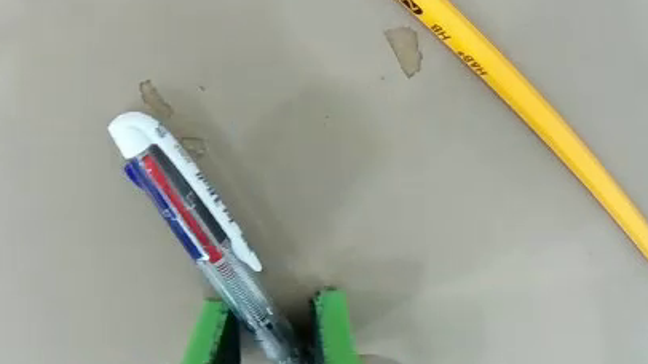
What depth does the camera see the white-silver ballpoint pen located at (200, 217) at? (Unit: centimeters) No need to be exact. 13 centimeters.
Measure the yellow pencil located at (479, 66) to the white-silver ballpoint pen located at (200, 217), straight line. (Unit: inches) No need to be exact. 3 inches.
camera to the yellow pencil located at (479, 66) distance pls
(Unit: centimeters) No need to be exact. 12 centimeters.
